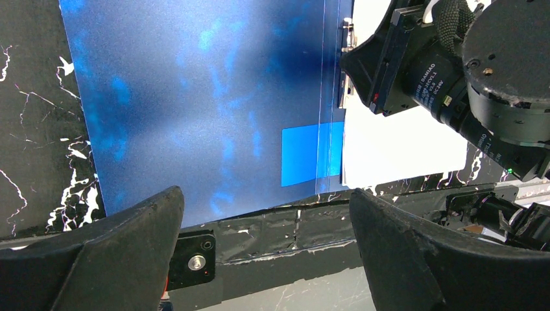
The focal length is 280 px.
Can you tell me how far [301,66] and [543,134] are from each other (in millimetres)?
217

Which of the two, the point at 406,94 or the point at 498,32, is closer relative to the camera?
the point at 498,32

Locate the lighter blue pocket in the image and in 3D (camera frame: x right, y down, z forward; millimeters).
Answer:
(312,155), at (52, -4, 348)

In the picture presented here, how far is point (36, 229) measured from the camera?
25.7cm

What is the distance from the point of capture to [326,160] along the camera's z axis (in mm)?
358

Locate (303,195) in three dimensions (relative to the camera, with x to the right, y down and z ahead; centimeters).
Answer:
(4.4, 4.8, 36.2)

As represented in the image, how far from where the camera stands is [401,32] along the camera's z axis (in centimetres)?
20.3

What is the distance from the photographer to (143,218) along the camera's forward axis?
0.101 meters

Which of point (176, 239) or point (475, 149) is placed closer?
point (176, 239)

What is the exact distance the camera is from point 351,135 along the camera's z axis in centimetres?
35.8

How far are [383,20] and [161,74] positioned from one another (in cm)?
19.6

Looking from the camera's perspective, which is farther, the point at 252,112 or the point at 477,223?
the point at 477,223

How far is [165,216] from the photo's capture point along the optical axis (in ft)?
0.404

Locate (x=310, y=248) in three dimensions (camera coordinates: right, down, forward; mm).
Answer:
(57, 128, 398)

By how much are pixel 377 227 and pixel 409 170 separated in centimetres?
35.3

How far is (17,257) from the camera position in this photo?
54 mm

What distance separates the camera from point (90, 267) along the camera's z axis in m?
0.072

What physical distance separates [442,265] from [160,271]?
0.104 metres
